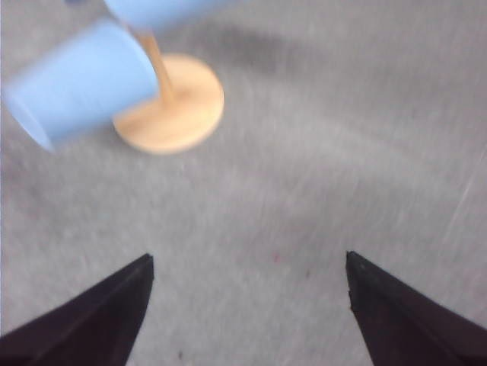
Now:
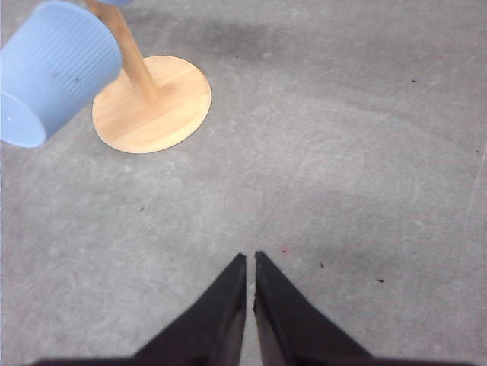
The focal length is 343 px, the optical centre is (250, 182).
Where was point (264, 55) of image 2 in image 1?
[278, 67]
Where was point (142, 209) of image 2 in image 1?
[151, 203]
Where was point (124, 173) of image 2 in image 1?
[137, 168]
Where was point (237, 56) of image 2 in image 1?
[252, 64]
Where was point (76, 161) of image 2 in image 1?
[93, 150]
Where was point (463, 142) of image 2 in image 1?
[449, 175]
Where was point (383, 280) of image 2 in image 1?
hidden
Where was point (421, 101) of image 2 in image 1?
[417, 132]
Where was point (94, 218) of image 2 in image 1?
[107, 207]
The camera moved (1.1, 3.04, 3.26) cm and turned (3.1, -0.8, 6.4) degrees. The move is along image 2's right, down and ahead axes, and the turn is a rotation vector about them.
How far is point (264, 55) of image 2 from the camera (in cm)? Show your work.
In image 1: (278, 67)
Lens distortion: small
Without the rotation = (278, 67) rotated by (-3.1, 0.8, -6.4) degrees = (271, 85)
Parallax in y = 85 − 55 = 30 px
Pixels from centre = 85 − 182 = -97 px
Depth = (focal length × move down − pixels from centre × move ahead) ÷ parallax = (343 × 3.04 − (-97) × 3.26) ÷ 30 = (1042.72 − (-316.22)) ÷ 30 = 1358.94 ÷ 30 = 45.3 cm
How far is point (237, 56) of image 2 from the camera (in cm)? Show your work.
In image 1: (252, 64)
Lens distortion: small
Without the rotation = (252, 64) rotated by (-3.1, 0.8, -6.4) degrees = (245, 85)
Parallax in y = 85 − 56 = 29 px
Pixels from centre = 85 − 182 = -97 px
Depth = (focal length × move down − pixels from centre × move ahead) ÷ parallax = (343 × 3.04 − (-97) × 3.26) ÷ 29 = (1042.72 − (-316.22)) ÷ 29 = 1358.94 ÷ 29 = 46.9 cm
